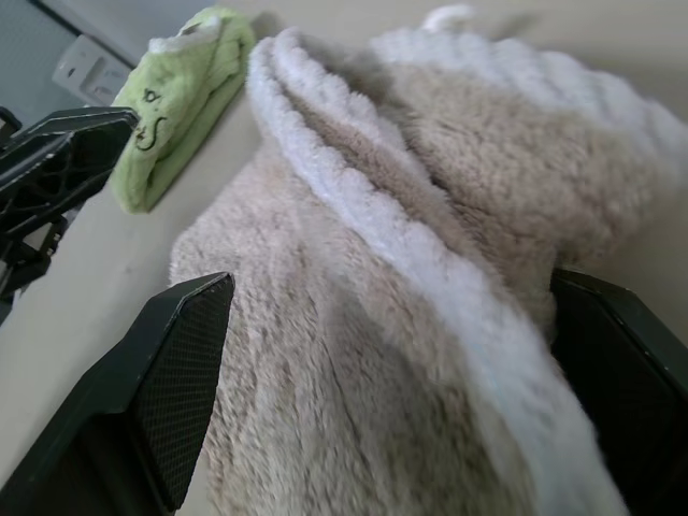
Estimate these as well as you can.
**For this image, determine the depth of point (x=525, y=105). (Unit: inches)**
3.1in

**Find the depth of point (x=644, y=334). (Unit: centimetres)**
6.4cm

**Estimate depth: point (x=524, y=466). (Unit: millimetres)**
61mm

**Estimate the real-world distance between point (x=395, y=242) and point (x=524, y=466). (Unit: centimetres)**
4.0cm

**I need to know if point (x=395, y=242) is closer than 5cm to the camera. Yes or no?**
no

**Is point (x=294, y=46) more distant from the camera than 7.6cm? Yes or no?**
yes

